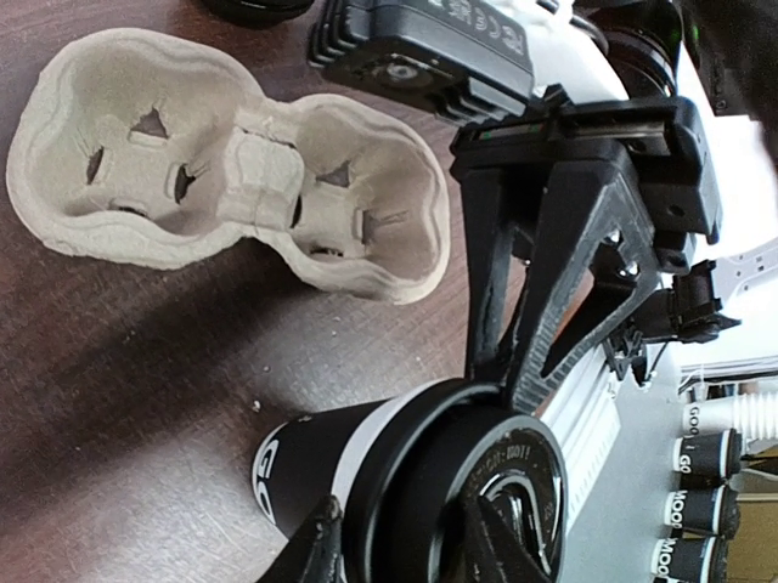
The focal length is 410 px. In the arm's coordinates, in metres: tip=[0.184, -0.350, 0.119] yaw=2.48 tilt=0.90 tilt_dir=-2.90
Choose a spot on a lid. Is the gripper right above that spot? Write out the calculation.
Lid: at (468, 487)
Where the gripper would land: (404, 515)
Offset right in the image ≈ 0.008 m
Offset up in the image ≈ 0.008 m
Image right, in the arm's axes = (cos(yaw), sin(yaw)) = (cos(2.48), sin(2.48)) = (-0.789, 0.614)
Image up, in the arm's axes = (-sin(yaw), cos(yaw)) = (-0.614, -0.789)
Move = offset right · image right + offset up · image up = 0.008 · (-0.789, 0.614) + 0.008 · (-0.614, -0.789) = (-0.011, -0.001) m
Goal = tip + move = (0.184, -0.350) + (-0.011, -0.001) = (0.173, -0.351) m
Distance to move = √((-0.011)² + (-0.001)²) = 0.011 m
Lined up (within 0.02 m)? 0.011 < 0.02, so yes
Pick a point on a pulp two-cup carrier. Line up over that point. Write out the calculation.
Pulp two-cup carrier: at (232, 182)
Where the gripper would land: (404, 515)
Offset right in the image ≈ -0.035 m
Offset up in the image ≈ 0.113 m
Image right, in the arm's axes = (cos(yaw), sin(yaw)) = (cos(2.48), sin(2.48)) = (-0.789, 0.614)
Image up, in the arm's axes = (-sin(yaw), cos(yaw)) = (-0.614, -0.789)
Move = offset right · image right + offset up · image up = -0.035 · (-0.789, 0.614) + 0.113 · (-0.614, -0.789) = (-0.042, -0.111) m
Goal = tip + move = (0.184, -0.350) + (-0.042, -0.111) = (0.142, -0.461) m
Distance to move = √((-0.042)² + (-0.111)²) = 0.119 m
Already lined up (within 0.02 m)? 0.119 ≥ 0.02, so no
